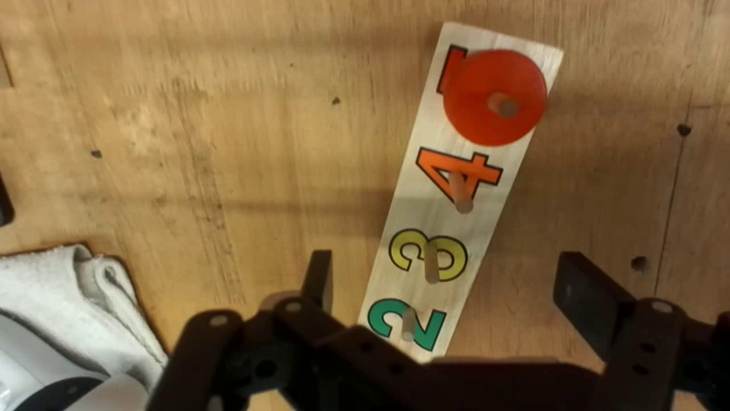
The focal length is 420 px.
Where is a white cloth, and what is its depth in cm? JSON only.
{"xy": [71, 294], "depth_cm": 25.0}
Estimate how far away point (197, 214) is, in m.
0.244
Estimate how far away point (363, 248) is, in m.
0.236
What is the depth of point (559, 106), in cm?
19.7
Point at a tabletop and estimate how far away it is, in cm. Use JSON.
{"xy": [274, 165], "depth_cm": 22.6}
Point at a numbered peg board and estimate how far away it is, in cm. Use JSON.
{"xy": [445, 222], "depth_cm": 22.3}
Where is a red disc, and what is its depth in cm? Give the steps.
Pixel: (480, 98)
Edges: (444, 108), (546, 86)
Apparent size = √((546 - 444)² + (108 - 86)²) = 104 px
Real size ≈ 4.4 cm
Depth = focal length × real size / apparent size = 420 × 4.4 / 104 = 17.8 cm
